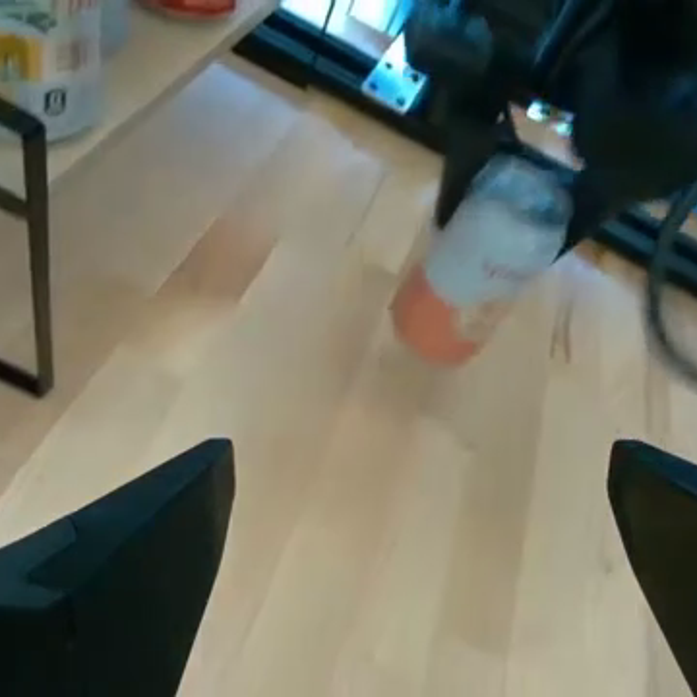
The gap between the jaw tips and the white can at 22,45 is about 7.8 inches.
